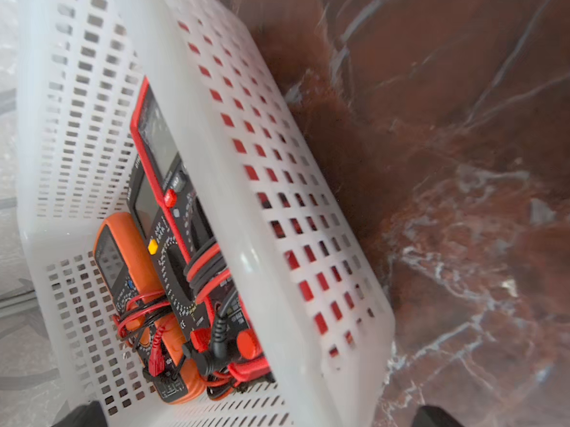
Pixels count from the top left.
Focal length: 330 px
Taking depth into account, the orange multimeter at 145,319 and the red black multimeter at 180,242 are 4.7 inches apart.
